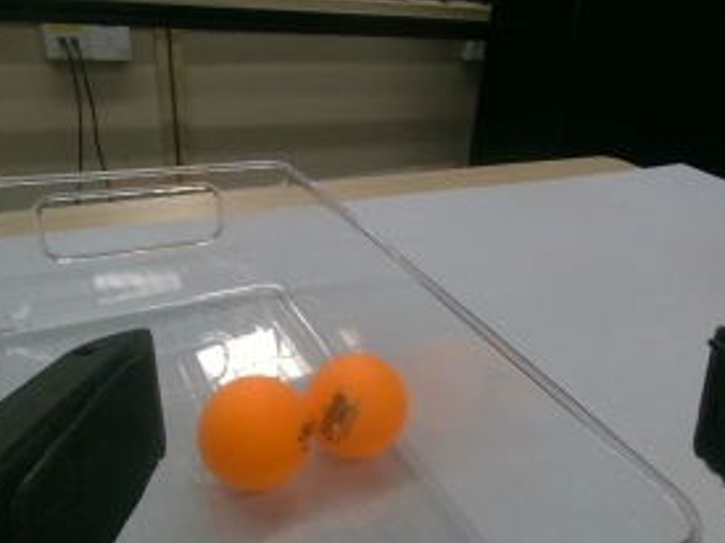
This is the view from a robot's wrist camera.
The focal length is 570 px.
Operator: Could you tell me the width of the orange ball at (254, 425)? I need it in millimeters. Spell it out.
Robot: thirty-eight millimetres
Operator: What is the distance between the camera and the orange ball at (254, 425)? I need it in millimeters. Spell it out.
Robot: one hundred ninety-four millimetres
